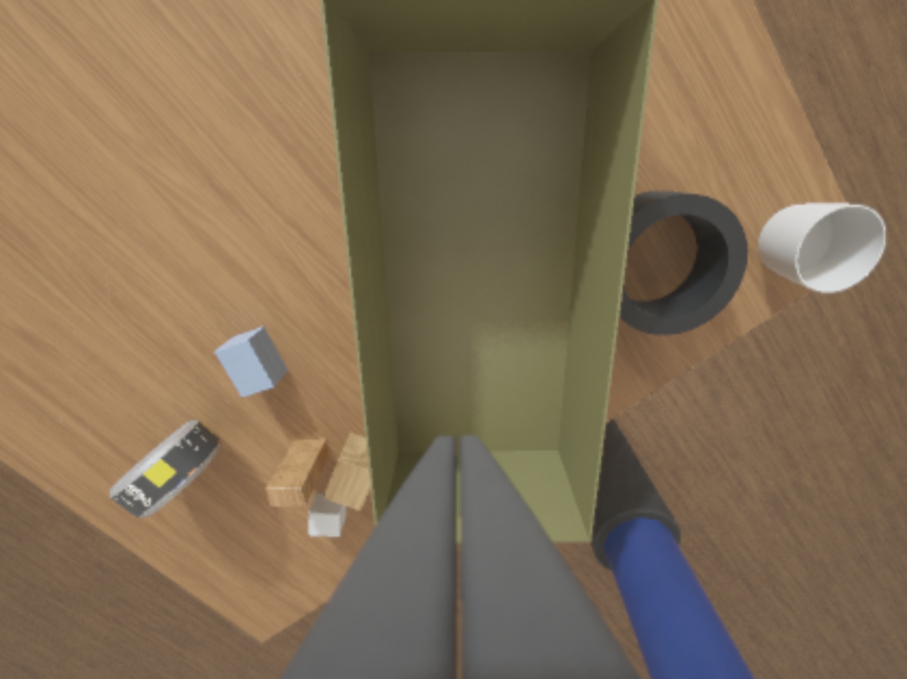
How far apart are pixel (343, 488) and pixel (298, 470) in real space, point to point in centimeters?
4.2 cm.
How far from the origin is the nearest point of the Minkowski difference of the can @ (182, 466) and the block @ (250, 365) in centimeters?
5.2 cm.
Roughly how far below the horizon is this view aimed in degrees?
69 deg.
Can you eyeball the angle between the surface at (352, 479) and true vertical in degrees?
89 deg.
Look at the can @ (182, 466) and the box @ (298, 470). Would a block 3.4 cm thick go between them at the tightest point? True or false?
True.
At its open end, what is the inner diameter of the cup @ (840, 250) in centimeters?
5.9 cm.
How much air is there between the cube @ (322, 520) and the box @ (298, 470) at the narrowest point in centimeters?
4.4 cm.
